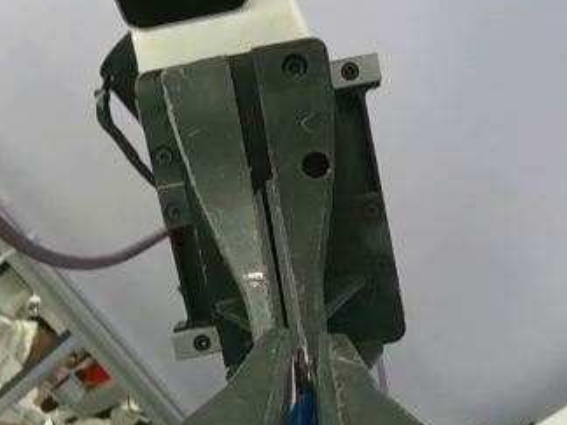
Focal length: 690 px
> Looking at this photo, is the point at x=412, y=343 farther from the camera than the point at x=350, y=2? (Y/N)
Y.
> Now determine: the point at x=384, y=11 or the point at x=277, y=86, which is farther from the camera? Use a full sentence.
Out of the point at x=384, y=11 and the point at x=277, y=86, the one further from the camera is the point at x=384, y=11.
> Give me the depth of the point at x=550, y=144. Use a full sentence.
From the lens, the point at x=550, y=144 is about 769 millimeters away.
> The point at x=510, y=266 closer than 500 millimeters to the lens? (Y/N)
N.
> Estimate the distance between the camera and the point at x=200, y=366. Use a full sentence.
The point at x=200, y=366 appears at a camera distance of 810 millimeters.
> How far is the point at x=384, y=11 from the point at x=200, y=366? Use a full sentence.
The 3D distance between the point at x=384, y=11 and the point at x=200, y=366 comes to 447 millimeters.
> What's the straight distance from the point at x=350, y=2 over to the point at x=277, y=86? Use a full sentence.
The distance of the point at x=350, y=2 from the point at x=277, y=86 is about 549 millimeters.
